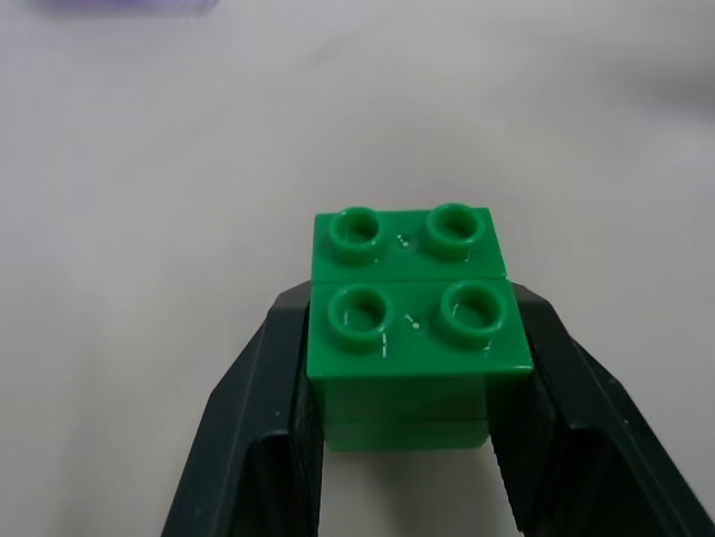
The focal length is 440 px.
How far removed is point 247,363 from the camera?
2.72 inches

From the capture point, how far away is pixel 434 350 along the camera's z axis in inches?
2.60

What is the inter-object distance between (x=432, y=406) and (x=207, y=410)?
0.117 ft

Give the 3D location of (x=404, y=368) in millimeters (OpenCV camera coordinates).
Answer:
(7, 14, 64)

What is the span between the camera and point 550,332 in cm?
7.2

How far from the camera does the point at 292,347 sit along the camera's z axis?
70 millimetres

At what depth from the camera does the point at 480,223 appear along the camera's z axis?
7.7 centimetres

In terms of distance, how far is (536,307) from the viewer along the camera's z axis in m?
0.08

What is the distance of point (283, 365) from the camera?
66 millimetres

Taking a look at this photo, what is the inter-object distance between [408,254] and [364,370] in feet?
0.08

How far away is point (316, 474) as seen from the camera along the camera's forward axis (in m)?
0.07

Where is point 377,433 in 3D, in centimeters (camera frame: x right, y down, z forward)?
(0.4, 3.1, 8.2)

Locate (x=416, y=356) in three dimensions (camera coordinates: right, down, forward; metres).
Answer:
(0.009, 0.013, 0.065)

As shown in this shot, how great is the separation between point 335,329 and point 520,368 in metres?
0.03

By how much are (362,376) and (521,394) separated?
2.6 centimetres

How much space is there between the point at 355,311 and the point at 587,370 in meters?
0.04

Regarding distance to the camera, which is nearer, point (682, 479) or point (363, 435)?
point (682, 479)

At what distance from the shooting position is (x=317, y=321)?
0.07 meters
